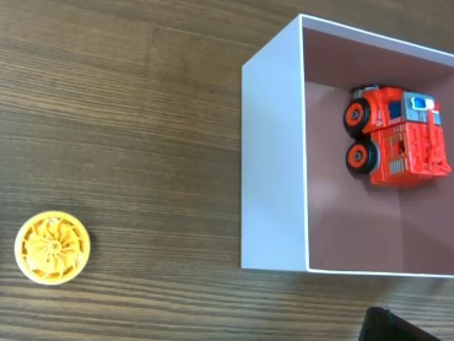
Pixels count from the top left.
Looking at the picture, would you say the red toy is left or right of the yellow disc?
right

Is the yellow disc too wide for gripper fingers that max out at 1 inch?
yes

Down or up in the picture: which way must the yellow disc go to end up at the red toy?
up

